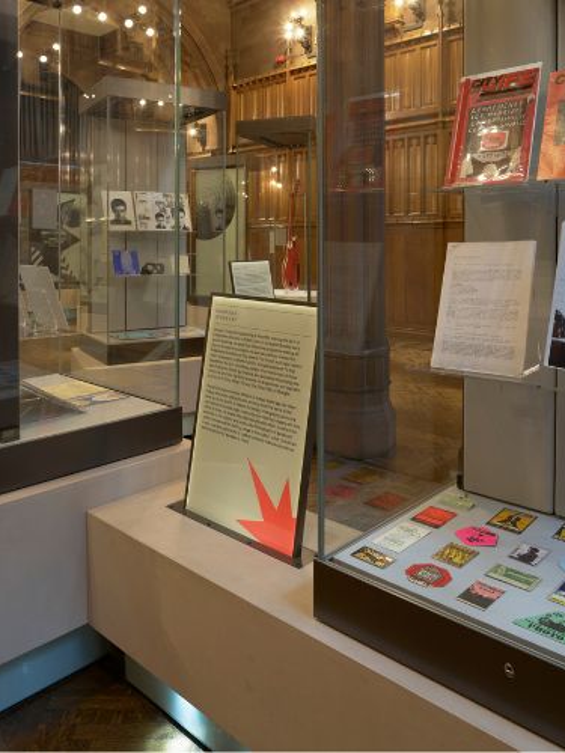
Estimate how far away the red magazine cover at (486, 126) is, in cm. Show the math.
Endpoints: (501, 70), (486, 184)
True size ≈ 22.7 cm
Apparent size = √((501 − 486)² + (184 − 70)²) = 115 px
Focal length ≈ 710 px
Distance = focal length × true size ÷ apparent size = 710 × 22.7 ÷ 115 = 140.1 cm
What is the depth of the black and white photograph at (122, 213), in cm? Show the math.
Endpoints: (120, 190), (120, 230)
True size ≈ 17.1 cm
Apparent size = 230 − 190 = 40 px
Distance = focal length × true size ÷ apparent size = 710 × 17.1 ÷ 40 = 303.5 cm
